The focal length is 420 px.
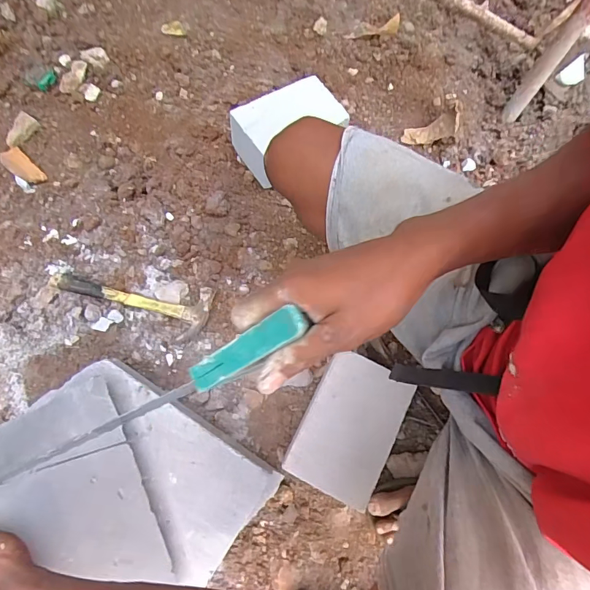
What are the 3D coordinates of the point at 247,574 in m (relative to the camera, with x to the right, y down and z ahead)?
(-0.072, 0.424, 0.633)

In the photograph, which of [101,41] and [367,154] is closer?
[367,154]

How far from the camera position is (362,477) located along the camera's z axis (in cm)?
59.2

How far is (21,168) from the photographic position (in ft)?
3.163

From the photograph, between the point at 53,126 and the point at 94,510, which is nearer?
the point at 94,510

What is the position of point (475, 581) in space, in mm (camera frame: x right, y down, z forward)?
(147, 234, 342)

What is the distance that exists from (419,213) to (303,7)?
37.59 inches

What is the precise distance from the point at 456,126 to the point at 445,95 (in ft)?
0.587

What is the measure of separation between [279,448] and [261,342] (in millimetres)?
458

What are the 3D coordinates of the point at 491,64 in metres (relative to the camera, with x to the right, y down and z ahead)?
(0.569, -0.668, 1.210)

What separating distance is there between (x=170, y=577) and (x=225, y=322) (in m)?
0.381

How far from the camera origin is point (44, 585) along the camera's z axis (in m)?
0.303

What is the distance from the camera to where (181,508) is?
1.831ft

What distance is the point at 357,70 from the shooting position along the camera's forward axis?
1.108m

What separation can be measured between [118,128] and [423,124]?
0.771 meters

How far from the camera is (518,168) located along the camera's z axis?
102.8 centimetres

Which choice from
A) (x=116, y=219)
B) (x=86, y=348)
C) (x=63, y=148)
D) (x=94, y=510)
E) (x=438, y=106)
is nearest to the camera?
(x=94, y=510)

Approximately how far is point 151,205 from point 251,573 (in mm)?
641

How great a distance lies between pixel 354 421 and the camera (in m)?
0.611

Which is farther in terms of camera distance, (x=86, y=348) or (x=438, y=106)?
(x=438, y=106)

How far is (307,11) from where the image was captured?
1.128 metres

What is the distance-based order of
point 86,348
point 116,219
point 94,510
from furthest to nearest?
point 116,219
point 86,348
point 94,510

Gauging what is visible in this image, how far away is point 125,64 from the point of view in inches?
41.28
